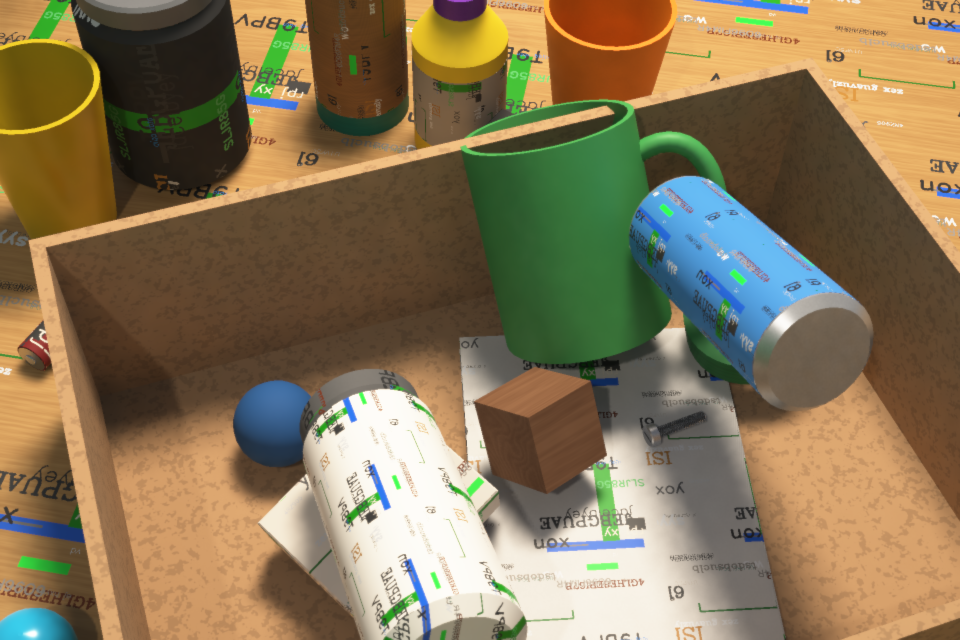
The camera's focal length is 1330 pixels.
Which is the closer of the two, the jar at (x=401, y=516) or the mug at (x=573, y=235)? Answer: the jar
Who is nearer to the camera, the spot at pixel (x=467, y=103) or the spot at pixel (x=51, y=248)? Answer: the spot at pixel (x=51, y=248)
What's the z-distance of the spot at pixel (x=143, y=72) from the camera? Answer: 71.4 cm
The spot at pixel (x=125, y=69) or the spot at pixel (x=594, y=154), farther from camera? Answer: the spot at pixel (x=125, y=69)
Give an estimate of the distance between the mug at (x=573, y=235) and the jar at (x=401, y=516). Answer: 17.7 cm
